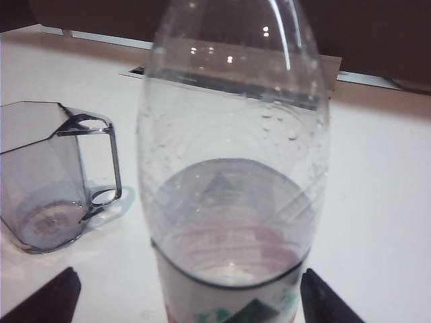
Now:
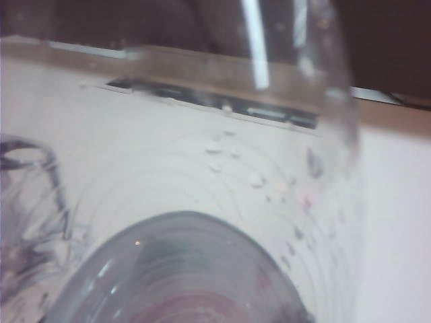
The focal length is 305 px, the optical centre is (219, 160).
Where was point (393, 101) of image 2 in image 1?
[394, 87]
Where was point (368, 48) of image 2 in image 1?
[370, 37]
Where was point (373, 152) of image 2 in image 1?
[372, 131]
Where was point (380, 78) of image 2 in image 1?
[382, 65]
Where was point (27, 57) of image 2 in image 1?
[53, 47]
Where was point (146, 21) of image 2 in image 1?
[165, 13]
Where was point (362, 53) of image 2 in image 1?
[365, 42]
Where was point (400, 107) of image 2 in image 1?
[400, 92]
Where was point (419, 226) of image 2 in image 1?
[407, 191]
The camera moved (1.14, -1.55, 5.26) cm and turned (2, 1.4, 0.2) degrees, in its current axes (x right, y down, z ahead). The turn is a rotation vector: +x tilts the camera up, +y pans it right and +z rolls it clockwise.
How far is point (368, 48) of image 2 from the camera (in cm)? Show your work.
Same point in image 1: (370, 37)
Lens distortion: small
Without the rotation = (370, 37) rotated by (-2, -1.4, -0.2) degrees = (359, 50)
Disparity in x = 359 - 368 = -9 px, too small to triangulate
Depth ≈ 44.8 cm
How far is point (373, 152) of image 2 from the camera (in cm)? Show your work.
Same point in image 1: (372, 131)
Lens distortion: small
Without the rotation = (372, 131) rotated by (-2, -1.4, -0.2) degrees = (362, 141)
Disparity in x = 362 - 373 = -11 px
Pixels from centre = 362 - 219 = 143 px
Depth = (focal length · move right - pixels from centre · move ahead) / disparity = (305 · 1.14 - 143 · 5.26) / (-11) = (347.7 - 752.18) / (-11) = -404.48 / (-11) = 36.8 cm
